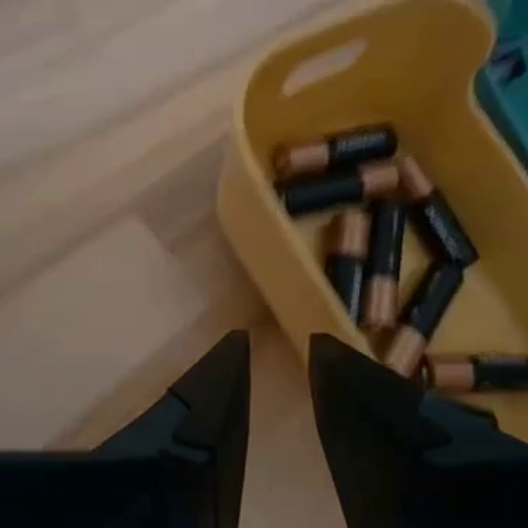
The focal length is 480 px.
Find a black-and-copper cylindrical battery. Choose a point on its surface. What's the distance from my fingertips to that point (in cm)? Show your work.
Where the fingertips would meet: pixel (277, 351), depth ≈ 11.0 cm
Black-and-copper cylindrical battery: pixel (437, 225), depth ≈ 18.2 cm
Forward = object depth − fingertip depth = 18.2 − 11.0 = 7.2 cm
Right of the fingertips ≈ 6.8 cm
Down from the fingertips ≈ -3.6 cm
Distance = √(forward² + right² + down²) = √(7.2² + 6.8² + (-3.6)²) = 10.5 cm
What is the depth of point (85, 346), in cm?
14.9
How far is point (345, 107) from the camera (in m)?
0.181
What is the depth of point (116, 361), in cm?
15.1
